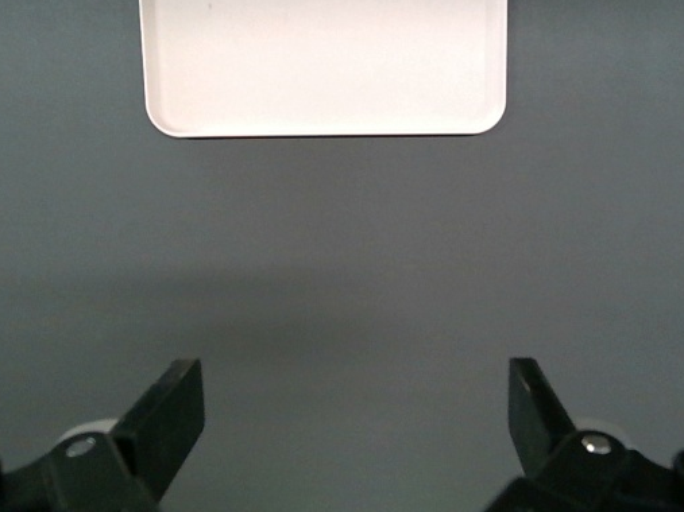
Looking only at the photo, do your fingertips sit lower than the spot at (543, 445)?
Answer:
No.
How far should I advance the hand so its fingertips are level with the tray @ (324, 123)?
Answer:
Approximately 40.3 centimeters.
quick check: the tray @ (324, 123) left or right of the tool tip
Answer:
Confirmed: left.
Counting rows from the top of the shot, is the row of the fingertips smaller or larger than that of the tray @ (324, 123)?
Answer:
The row number is larger for the fingertips.
